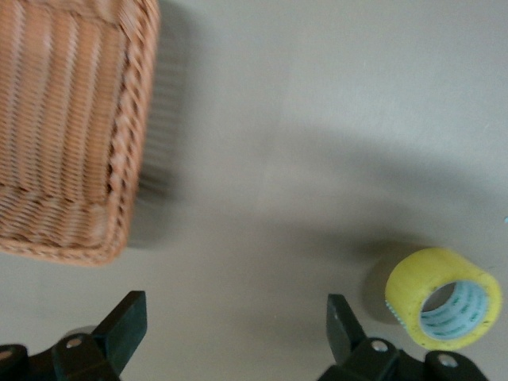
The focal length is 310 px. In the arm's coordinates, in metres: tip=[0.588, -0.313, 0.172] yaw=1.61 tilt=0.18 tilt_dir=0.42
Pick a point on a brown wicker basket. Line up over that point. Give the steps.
Brown wicker basket: at (76, 57)
Where the gripper would land: (235, 210)
Gap right in the picture ≈ -0.137 m
Gap up in the picture ≈ 0.154 m
Picture right, in the arm's axes = (cos(yaw), sin(yaw)) = (cos(1.61), sin(1.61)) = (-0.039, 0.999)
Picture up, in the arm's axes = (-sin(yaw), cos(yaw)) = (-0.999, -0.039)
Move = gap right × picture right + gap up × picture up = -0.137 × (-0.039, 0.999) + 0.154 × (-0.999, -0.039) = (-0.149, -0.143) m
New position = tip + move = (0.588, -0.313) + (-0.149, -0.143) = (0.439, -0.456) m
Distance to move = √((-0.149)² + (-0.143)²) = 0.207 m
Lined up already (within 0.02 m)? 0.207 ≥ 0.02, so no
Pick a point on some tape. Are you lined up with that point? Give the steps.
Tape: at (454, 325)
Where the gripper would land: (235, 210)
Gap right in the picture ≈ 0.256 m
Gap up in the picture ≈ -0.147 m
Picture right, in the arm's axes = (cos(yaw), sin(yaw)) = (cos(1.61), sin(1.61)) = (-0.039, 0.999)
Picture up, in the arm's axes = (-sin(yaw), cos(yaw)) = (-0.999, -0.039)
Move = gap right × picture right + gap up × picture up = 0.256 × (-0.039, 0.999) + (-0.147) × (-0.999, -0.039) = (0.137, 0.261) m
New position = tip + move = (0.588, -0.313) + (0.137, 0.261) = (0.725, -0.052) m
Distance to move = √(0.137² + 0.261²) = 0.295 m
Lined up (within 0.02 m)? 0.295 ≥ 0.02, so no
